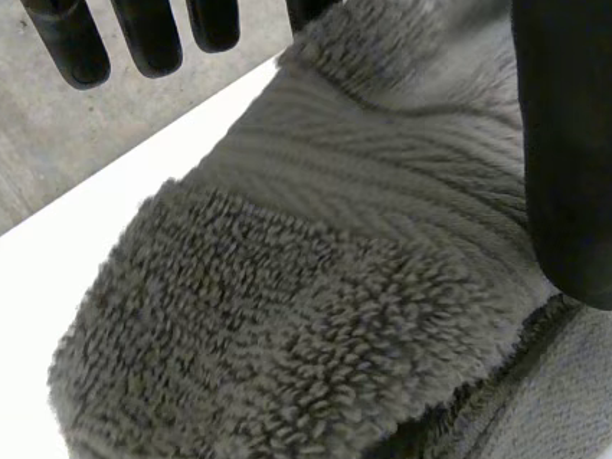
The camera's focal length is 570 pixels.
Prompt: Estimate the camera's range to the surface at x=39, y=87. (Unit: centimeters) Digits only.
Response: 52.6

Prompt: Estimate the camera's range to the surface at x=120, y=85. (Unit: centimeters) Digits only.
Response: 57.6

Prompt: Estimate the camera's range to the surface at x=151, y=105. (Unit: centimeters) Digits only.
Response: 60.0

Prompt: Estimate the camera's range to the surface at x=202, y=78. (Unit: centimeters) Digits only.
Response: 63.6

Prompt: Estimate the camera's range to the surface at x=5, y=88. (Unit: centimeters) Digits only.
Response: 50.7

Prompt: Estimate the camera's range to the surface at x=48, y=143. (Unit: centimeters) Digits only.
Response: 53.4

